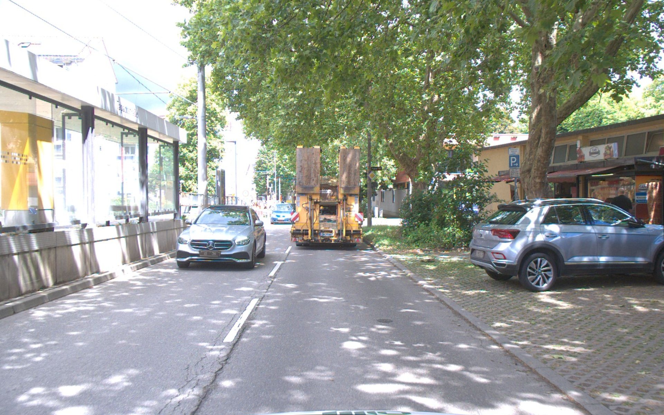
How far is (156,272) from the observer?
12.9 m

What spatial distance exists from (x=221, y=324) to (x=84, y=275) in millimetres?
4667

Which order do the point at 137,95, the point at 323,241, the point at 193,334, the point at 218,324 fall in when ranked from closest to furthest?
the point at 193,334, the point at 218,324, the point at 323,241, the point at 137,95

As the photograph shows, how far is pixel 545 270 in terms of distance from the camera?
982 centimetres

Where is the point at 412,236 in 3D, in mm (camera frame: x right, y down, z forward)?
(2696, 1113, 20083)

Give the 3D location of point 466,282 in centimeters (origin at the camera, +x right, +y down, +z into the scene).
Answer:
(262, 151, 1136)

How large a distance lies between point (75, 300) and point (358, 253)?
11154mm

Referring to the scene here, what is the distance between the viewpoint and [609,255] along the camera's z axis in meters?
9.96

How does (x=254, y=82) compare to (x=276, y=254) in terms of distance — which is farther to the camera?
(x=254, y=82)

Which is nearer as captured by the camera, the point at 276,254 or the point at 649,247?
the point at 649,247

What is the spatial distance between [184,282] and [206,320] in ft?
13.2

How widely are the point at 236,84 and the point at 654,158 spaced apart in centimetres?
1539

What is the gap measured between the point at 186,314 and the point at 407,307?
3377mm

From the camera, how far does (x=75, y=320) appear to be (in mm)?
7533

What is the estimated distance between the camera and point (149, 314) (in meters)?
7.94

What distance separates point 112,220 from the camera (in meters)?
12.6

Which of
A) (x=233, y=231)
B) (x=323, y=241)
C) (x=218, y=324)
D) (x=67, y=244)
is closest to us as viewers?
(x=218, y=324)

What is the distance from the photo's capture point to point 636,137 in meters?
19.8

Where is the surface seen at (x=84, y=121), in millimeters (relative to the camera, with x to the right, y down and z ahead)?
(-5069, -1583, 11185)

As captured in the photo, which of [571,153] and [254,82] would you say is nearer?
[571,153]

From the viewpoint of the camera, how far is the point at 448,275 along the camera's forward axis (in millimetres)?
12513

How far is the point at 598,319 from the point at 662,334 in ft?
3.39

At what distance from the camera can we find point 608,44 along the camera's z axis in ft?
20.0
